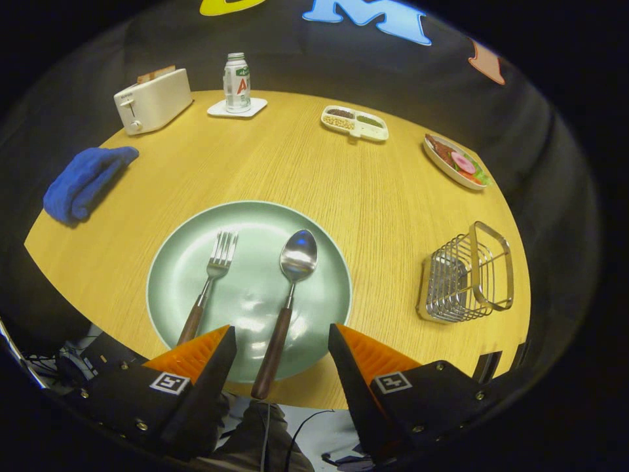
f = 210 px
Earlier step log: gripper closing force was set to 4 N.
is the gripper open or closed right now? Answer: It's open, with a wide gap between the fingers.
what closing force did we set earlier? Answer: 4 N
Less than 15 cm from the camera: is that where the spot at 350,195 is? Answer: No
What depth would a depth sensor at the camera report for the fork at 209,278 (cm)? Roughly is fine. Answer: 20
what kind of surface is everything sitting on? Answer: light wood-grain tabletop
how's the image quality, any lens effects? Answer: Well lit and fairly clear, with strong fisheye distortion and dark corners.
